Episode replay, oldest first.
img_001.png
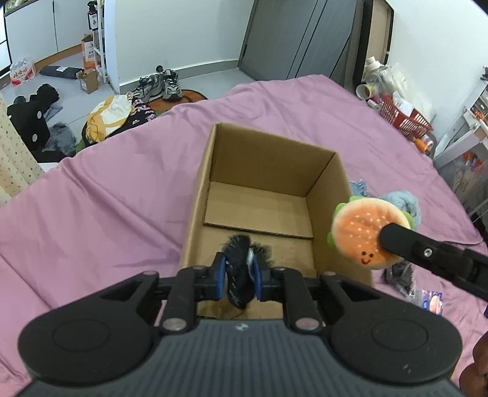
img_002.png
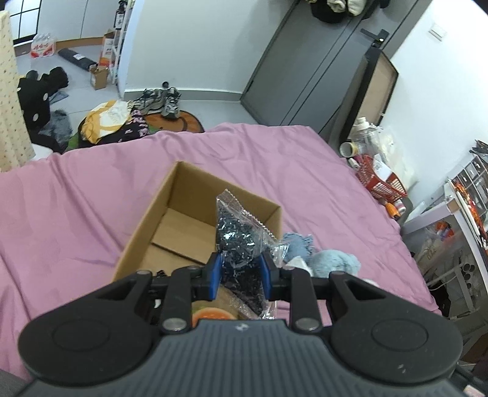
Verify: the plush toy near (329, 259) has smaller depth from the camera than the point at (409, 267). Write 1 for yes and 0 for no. 1
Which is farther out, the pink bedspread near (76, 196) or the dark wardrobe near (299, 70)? the dark wardrobe
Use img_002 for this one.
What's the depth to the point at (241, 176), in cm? 44.6 cm
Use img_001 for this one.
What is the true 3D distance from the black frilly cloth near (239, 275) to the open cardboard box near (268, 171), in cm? 18.0 cm
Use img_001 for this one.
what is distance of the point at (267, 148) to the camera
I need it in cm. 25.7 cm
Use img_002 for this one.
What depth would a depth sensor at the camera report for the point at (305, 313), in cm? 6.5 cm
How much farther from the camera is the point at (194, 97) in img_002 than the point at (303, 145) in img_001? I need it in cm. 115.4 cm
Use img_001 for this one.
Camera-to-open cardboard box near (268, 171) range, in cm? 28.4 cm
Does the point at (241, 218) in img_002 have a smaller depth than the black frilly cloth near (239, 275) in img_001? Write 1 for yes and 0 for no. 0
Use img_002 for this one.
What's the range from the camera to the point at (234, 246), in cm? 14.5 cm
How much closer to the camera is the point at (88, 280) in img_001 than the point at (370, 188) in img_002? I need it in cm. 44.6 cm
